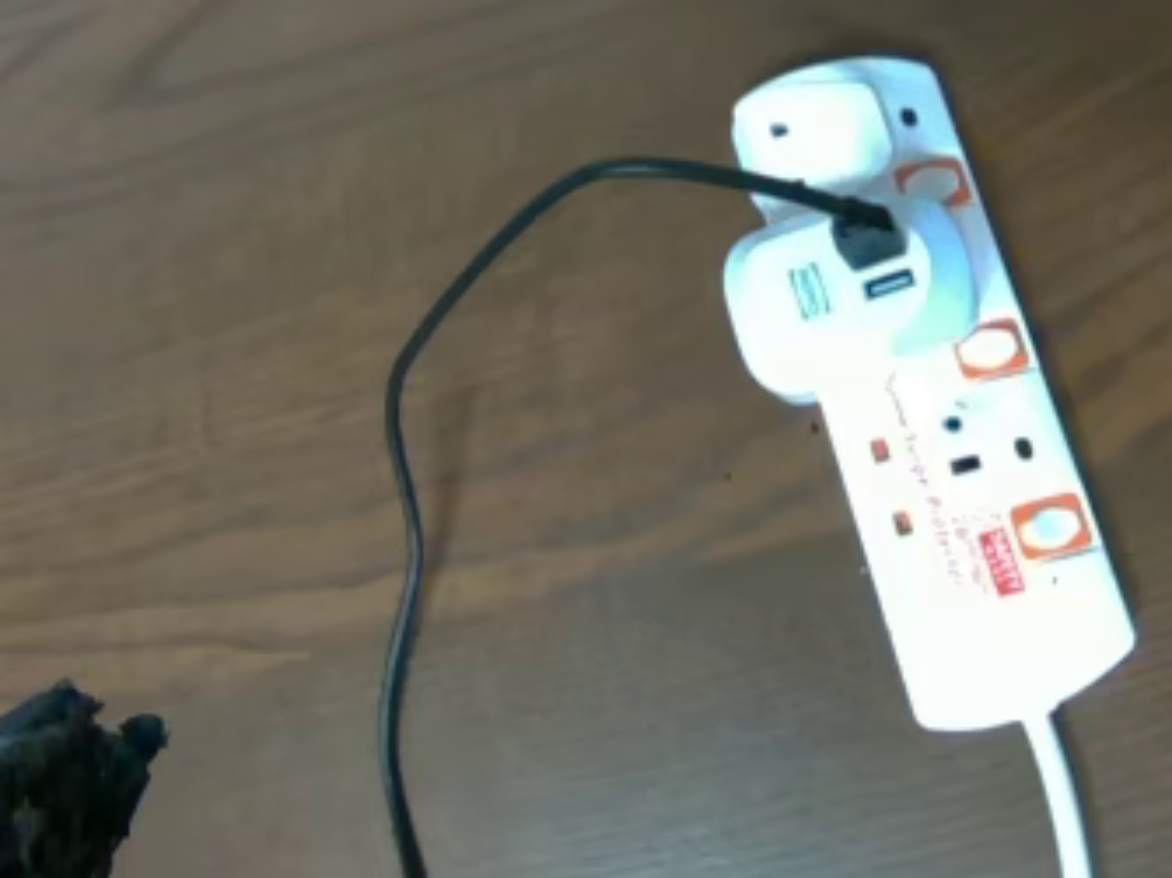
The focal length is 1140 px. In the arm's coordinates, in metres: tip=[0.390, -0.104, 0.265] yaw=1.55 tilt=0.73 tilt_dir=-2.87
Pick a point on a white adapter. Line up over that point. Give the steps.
White adapter: pixel (893, 341)
Spot straight below the gripper: (861, 675)
Gap right in the picture ≈ 0.016 m
Gap up in the picture ≈ 0.091 m
Picture right, in the arm's axes = (cos(yaw), sin(yaw)) = (cos(1.55), sin(1.55)) = (0.021, 1.000)
Picture up, in the arm's axes = (-sin(yaw), cos(yaw)) = (-1.000, 0.021)
Move = gap right × picture right + gap up × picture up = 0.016 × (0.021, 1.000) + 0.091 × (-1.000, 0.021) = (-0.091, 0.018) m
Target = tip + move = (0.390, -0.104) + (-0.091, 0.018) = (0.299, -0.086) m
Distance to move = √((-0.091)² + 0.018²) = 0.093 m
Lined up already (within 0.02 m)? 0.093 ≥ 0.02, so no
